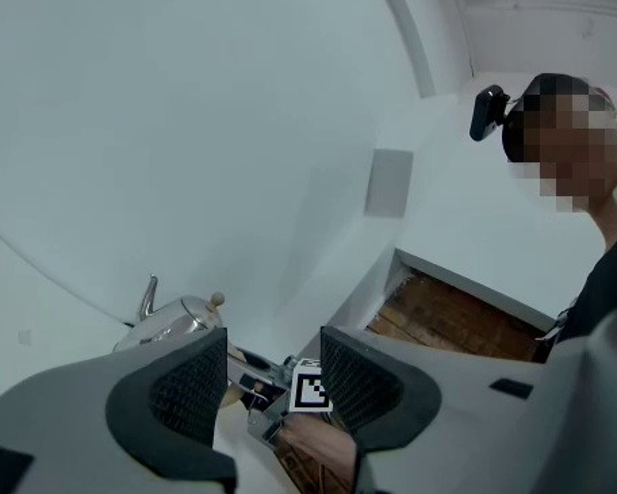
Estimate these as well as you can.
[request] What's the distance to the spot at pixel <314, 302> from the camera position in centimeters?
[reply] 60.5
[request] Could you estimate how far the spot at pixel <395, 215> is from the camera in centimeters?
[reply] 65.0
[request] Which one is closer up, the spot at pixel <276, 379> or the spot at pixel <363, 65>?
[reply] spot at pixel <276, 379>
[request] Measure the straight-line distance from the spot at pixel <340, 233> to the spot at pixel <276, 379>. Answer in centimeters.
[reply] 49.2
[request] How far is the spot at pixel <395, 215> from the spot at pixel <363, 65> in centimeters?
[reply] 49.9
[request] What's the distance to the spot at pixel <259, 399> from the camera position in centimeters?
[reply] 27.4
